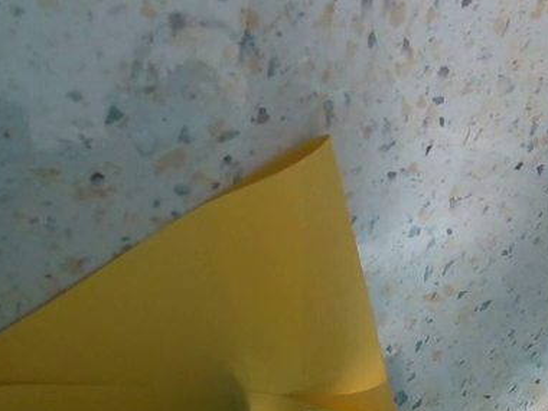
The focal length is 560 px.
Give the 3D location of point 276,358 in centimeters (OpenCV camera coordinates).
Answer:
(0.0, 2.4, 8.7)

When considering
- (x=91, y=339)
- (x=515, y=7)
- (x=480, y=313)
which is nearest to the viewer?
(x=91, y=339)

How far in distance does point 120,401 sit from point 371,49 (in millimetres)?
58

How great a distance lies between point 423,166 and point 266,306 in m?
0.04

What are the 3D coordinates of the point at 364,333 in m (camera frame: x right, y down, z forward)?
(0.016, 0.023, 0.099)

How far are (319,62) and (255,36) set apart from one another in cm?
1.1

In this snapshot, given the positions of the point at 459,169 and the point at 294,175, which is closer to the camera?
the point at 294,175

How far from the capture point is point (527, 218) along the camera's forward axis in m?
0.12

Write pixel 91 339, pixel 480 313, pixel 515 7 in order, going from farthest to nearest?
pixel 480 313
pixel 515 7
pixel 91 339

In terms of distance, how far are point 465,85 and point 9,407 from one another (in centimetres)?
8.1

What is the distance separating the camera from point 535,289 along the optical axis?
13.6 cm

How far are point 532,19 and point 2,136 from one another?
8.6 cm

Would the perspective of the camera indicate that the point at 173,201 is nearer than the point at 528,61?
Yes

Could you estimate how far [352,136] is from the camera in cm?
8.2

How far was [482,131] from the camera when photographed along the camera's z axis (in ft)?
0.33

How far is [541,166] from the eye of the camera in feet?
0.38

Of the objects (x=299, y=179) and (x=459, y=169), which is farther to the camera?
(x=459, y=169)

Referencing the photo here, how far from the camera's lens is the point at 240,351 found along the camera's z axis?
0.269 feet

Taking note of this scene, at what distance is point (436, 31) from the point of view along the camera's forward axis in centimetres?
8.4

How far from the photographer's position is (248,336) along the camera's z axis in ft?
0.27

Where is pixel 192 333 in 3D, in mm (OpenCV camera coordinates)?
(-11, 18, 76)

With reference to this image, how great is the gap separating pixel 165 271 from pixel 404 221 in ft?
0.15

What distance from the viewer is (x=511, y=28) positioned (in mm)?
95
